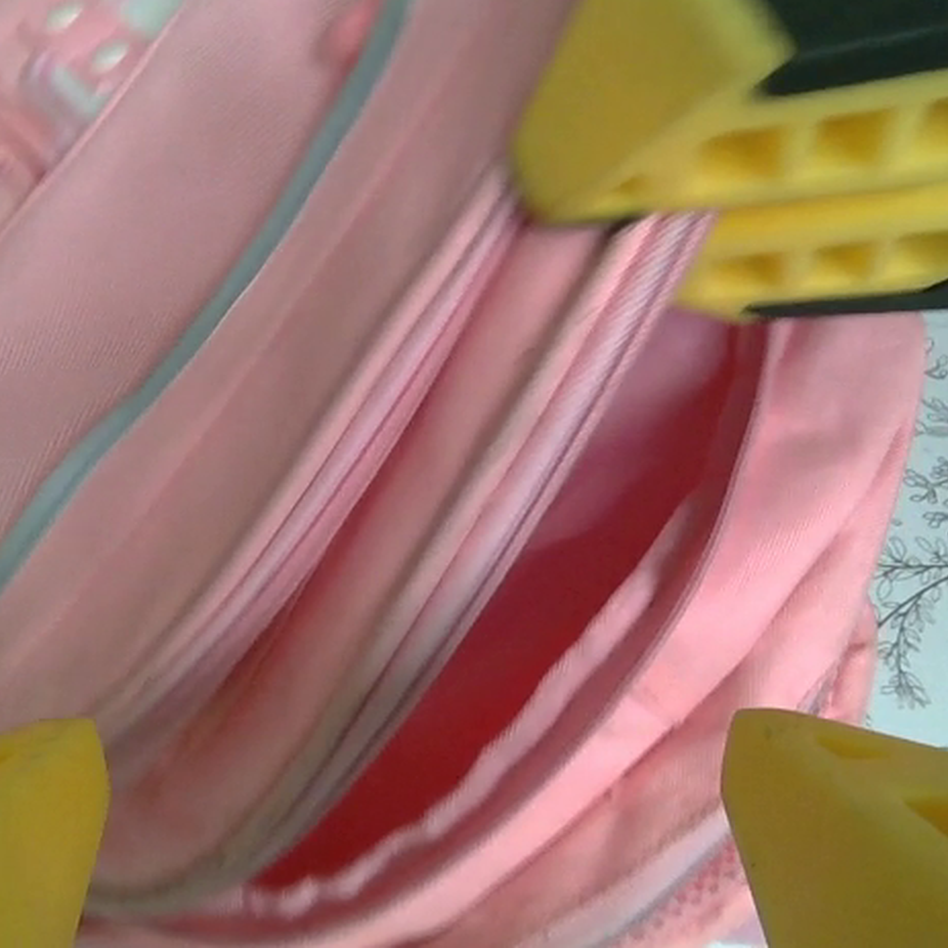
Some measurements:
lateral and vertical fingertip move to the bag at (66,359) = Left: 0.084 m; up: 0.008 m.
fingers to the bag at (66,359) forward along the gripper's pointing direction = 0.117 m.
